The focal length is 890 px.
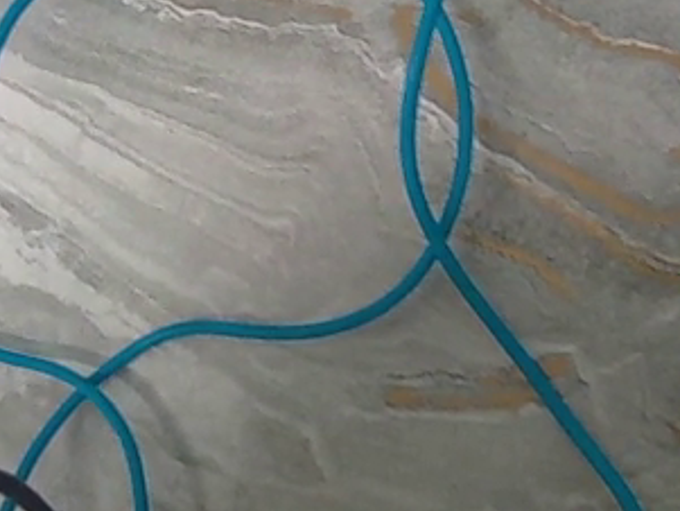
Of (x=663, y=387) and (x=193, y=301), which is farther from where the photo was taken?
(x=193, y=301)

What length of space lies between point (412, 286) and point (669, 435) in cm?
3.5

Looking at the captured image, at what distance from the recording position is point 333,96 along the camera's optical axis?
117mm

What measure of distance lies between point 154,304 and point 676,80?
0.07m

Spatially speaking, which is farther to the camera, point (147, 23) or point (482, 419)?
point (147, 23)

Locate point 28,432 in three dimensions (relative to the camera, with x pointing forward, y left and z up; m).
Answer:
(0.129, 0.045, -0.026)

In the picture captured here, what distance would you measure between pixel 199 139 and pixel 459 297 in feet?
0.14

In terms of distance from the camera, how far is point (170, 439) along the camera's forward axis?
0.12 meters

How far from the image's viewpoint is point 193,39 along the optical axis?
0.413ft

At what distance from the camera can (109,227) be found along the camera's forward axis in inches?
5.03

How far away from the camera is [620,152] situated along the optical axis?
0.340 feet

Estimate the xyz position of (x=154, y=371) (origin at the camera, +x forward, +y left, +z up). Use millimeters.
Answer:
(123, 26, -16)

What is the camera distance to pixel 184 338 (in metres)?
0.12

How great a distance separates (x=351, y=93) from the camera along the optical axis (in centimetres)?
11.6

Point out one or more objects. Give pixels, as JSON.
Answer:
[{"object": "blue cable", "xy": [428, 163]}]

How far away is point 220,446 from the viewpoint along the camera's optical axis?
0.389 feet

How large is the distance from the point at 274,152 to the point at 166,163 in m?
0.02
